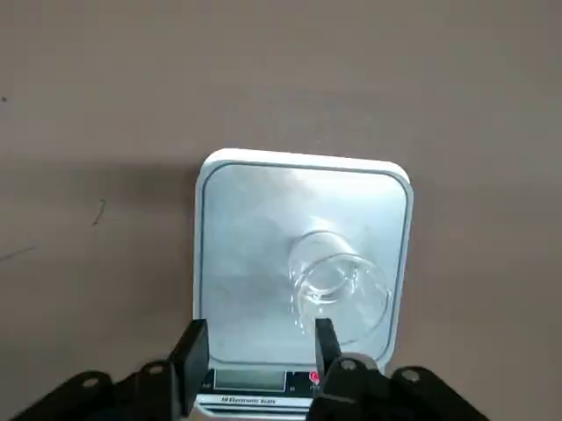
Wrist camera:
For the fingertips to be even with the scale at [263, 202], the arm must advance seven centimetres.
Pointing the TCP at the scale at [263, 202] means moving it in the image up.
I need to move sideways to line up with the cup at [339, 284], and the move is five centimetres right.
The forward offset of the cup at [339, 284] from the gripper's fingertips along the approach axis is eight centimetres.
